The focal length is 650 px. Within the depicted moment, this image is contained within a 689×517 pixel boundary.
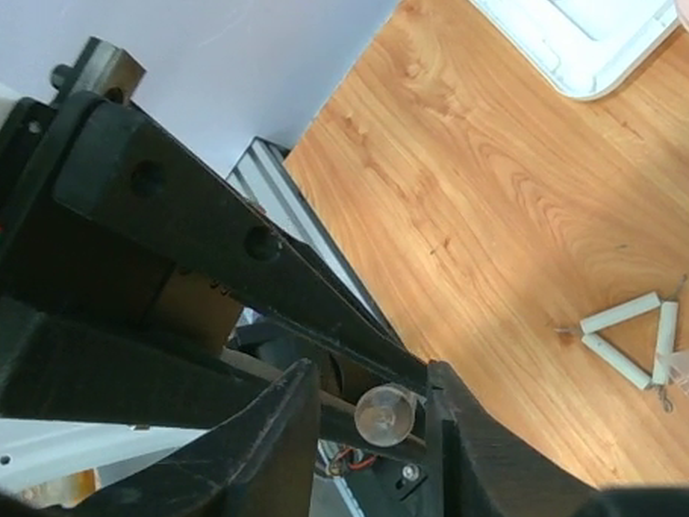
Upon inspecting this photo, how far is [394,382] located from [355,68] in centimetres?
53.2

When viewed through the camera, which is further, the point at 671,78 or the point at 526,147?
the point at 526,147

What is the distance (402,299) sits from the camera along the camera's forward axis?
1.880 feet

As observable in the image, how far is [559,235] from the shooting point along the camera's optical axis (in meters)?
0.481

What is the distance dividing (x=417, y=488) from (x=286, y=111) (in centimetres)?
42.7

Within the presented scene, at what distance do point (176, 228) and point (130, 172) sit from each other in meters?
0.015

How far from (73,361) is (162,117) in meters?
0.575

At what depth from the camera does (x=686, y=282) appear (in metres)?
0.414

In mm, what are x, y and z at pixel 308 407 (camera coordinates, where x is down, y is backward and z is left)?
(29, -126, 7)

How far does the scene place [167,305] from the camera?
0.161 m

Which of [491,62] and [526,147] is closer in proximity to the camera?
[526,147]

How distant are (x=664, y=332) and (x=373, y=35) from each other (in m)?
0.426

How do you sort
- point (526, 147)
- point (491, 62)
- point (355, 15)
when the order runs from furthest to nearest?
1. point (355, 15)
2. point (491, 62)
3. point (526, 147)

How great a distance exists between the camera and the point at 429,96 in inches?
23.10

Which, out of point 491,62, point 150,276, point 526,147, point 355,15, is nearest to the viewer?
point 150,276

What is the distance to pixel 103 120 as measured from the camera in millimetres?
128

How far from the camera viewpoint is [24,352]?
0.123 m

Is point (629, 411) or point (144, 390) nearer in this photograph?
point (144, 390)

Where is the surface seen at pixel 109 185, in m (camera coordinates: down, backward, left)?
(-0.013, -0.125, 0.043)

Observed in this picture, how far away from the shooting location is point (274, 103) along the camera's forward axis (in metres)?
0.720

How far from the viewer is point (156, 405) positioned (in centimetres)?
14.7

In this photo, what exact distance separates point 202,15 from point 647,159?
1.333 ft

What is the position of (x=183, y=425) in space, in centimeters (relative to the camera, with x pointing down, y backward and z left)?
(3.9, -15.3, 3.7)
